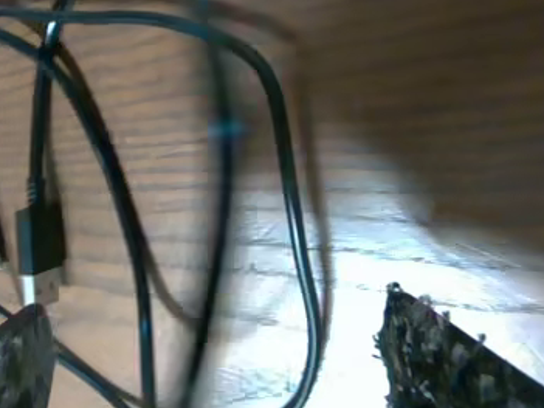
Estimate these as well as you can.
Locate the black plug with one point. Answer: <36, 245>
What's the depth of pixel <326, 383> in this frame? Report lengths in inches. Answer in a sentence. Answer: From the lens, pixel <326, 383> is about 5.6 inches away.
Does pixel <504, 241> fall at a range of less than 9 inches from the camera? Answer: yep
